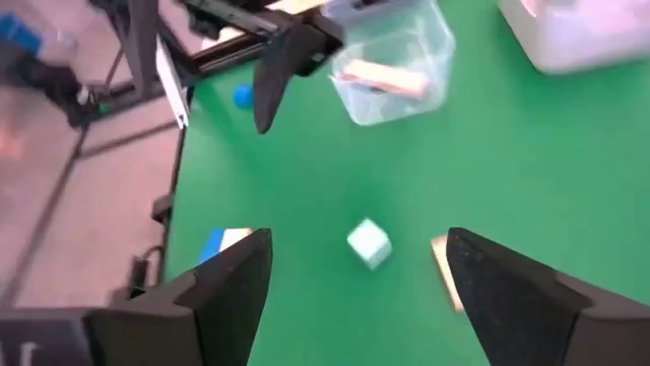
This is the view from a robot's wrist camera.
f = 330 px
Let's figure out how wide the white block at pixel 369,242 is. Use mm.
~39mm.
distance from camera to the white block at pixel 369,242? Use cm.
~30.4cm.
